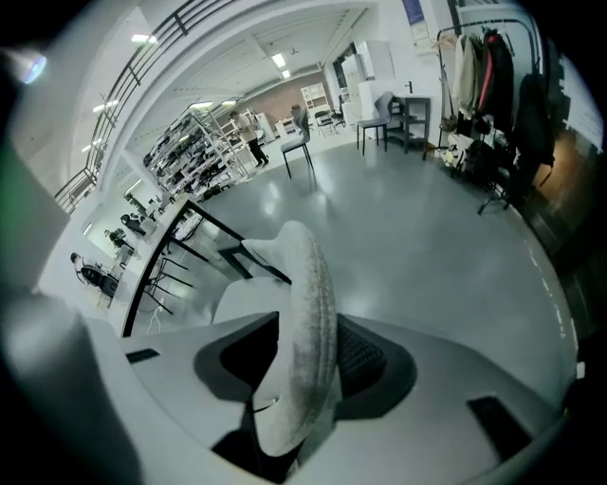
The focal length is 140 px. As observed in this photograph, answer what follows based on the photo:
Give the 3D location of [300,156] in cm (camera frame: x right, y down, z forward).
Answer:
(-10.1, -161.4, 243.9)

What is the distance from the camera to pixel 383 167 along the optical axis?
4.693 ft

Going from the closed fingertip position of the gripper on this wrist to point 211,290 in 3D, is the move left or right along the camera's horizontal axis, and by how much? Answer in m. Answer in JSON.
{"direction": "left", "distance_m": 0.865}

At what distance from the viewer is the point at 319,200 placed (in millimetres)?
1415

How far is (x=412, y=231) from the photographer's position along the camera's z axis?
87.6cm

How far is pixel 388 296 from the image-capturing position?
708mm

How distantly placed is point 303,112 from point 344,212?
131.4cm

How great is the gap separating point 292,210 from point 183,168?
297.4cm

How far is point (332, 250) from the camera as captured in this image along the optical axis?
1.013 meters

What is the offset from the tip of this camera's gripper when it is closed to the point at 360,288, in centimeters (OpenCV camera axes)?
(33.3, 21.8, 68.3)

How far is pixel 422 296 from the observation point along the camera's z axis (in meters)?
0.633

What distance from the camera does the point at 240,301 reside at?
0.494 m

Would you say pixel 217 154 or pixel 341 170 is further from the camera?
pixel 217 154

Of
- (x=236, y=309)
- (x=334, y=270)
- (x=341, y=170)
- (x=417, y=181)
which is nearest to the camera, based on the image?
(x=236, y=309)

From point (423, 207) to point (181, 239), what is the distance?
2.089 m

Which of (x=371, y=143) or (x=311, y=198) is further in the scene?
(x=371, y=143)

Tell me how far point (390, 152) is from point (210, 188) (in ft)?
11.751

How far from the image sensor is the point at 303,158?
7.634 ft

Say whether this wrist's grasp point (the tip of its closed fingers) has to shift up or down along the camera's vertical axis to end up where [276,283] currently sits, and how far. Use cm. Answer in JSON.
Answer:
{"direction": "down", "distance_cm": 9.7}

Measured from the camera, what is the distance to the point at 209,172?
2495 millimetres

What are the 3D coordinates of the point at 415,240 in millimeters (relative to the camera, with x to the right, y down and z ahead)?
(749, -17, 830)

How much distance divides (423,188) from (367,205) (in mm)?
585

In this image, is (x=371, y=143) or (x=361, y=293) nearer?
(x=361, y=293)

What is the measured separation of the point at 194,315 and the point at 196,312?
4.2 centimetres

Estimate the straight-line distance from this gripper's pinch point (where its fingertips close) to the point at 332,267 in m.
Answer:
0.856

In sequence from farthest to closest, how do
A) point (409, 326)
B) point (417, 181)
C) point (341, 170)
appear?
point (341, 170) → point (417, 181) → point (409, 326)

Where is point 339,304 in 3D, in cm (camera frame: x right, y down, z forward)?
(19.3, 35.9, 77.6)
